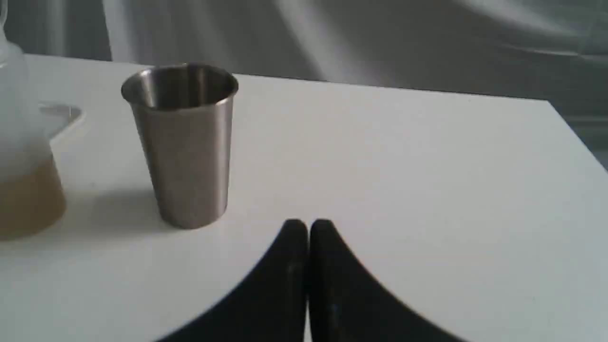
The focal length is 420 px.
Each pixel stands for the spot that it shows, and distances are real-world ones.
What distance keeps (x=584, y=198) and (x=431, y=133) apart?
18.9 cm

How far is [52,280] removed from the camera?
0.317 metres

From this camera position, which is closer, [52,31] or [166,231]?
[166,231]

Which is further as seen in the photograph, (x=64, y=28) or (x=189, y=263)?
(x=64, y=28)

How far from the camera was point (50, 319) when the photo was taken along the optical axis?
0.290 m

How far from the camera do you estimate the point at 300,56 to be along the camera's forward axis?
1.172 m

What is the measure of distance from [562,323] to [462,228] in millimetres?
114

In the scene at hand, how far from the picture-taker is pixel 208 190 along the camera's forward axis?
363 millimetres

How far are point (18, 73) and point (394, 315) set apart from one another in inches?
13.77

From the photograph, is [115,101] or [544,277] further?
[115,101]

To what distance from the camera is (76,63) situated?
2.188 feet

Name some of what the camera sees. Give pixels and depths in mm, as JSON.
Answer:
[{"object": "bottle", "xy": [23, 190], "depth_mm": 341}, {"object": "cup", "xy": [183, 142], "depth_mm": 323}]

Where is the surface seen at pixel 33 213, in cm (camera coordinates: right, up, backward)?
(-22.3, -4.4, -35.2)

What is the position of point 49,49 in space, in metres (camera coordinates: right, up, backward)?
(-0.778, 0.338, -1.300)

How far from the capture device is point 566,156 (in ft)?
1.806

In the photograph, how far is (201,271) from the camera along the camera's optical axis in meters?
0.338

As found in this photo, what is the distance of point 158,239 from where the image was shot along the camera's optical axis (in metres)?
0.364

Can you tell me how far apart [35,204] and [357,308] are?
360 mm
